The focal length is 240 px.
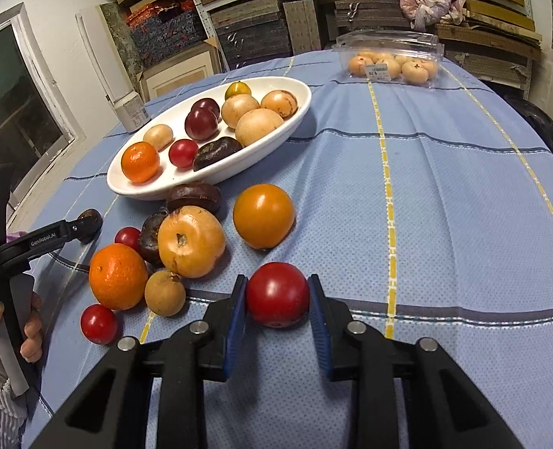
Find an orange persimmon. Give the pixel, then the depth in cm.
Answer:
[264, 215], 13.5 cm

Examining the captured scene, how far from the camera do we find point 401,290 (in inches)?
4.51

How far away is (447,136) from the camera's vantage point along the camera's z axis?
0.182 meters

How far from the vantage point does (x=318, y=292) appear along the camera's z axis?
0.337 feet

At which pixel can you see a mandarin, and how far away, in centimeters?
(116,277), 12.8 centimeters

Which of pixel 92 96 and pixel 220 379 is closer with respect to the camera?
pixel 220 379

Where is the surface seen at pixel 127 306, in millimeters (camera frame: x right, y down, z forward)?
(-103, 56, 136)

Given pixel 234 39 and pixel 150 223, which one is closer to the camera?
pixel 150 223

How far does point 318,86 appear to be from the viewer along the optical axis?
323 millimetres

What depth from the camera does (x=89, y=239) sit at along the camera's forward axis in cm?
22.3

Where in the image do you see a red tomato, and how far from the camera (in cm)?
(277,299), 10.4 cm

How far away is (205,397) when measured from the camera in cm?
10.1

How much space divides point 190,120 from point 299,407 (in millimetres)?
282

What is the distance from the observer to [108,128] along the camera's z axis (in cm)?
116.5

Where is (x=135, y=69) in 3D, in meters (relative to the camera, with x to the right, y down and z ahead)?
(-0.984, -1.078, 1.205)

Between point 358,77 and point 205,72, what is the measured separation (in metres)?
1.144

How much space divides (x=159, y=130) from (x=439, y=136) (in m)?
0.328

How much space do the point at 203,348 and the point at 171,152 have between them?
0.668ft

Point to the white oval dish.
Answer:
(123,189)

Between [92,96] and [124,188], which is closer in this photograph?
[124,188]

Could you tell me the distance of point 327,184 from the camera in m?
0.179
